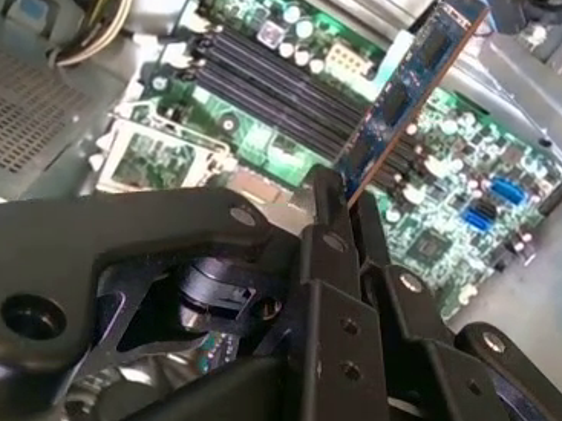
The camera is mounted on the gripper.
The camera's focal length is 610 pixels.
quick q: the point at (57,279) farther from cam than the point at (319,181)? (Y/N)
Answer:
N
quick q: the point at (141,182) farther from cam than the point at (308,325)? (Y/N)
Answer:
Y
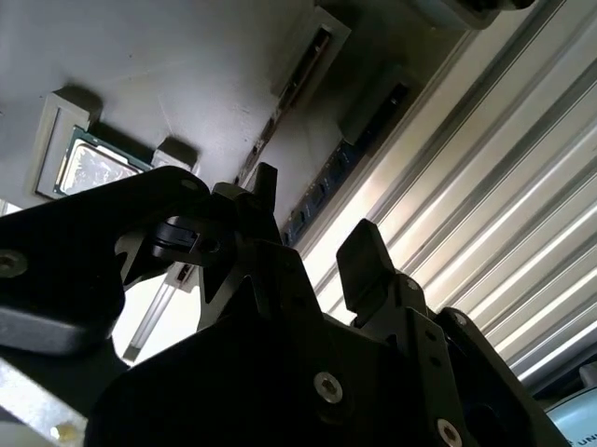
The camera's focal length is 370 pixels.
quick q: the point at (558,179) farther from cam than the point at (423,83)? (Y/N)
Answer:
Y
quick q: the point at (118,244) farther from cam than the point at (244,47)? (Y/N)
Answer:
N
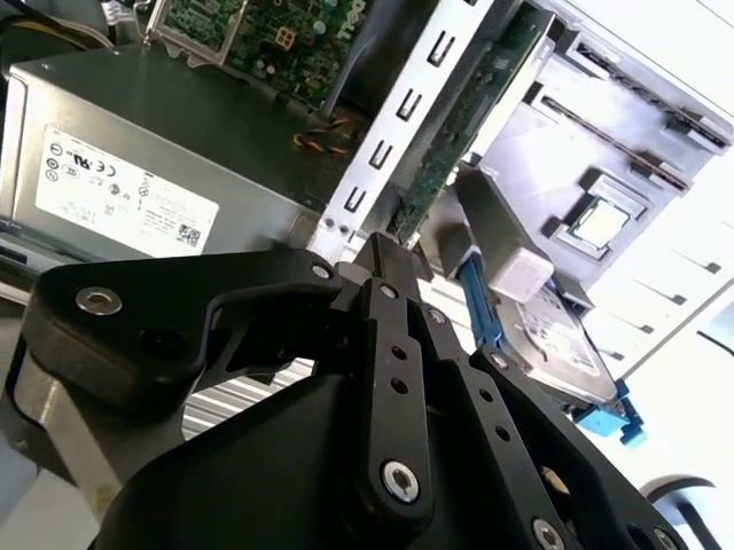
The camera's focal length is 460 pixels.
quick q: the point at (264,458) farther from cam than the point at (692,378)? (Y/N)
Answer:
N
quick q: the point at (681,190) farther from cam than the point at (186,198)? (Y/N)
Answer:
Y
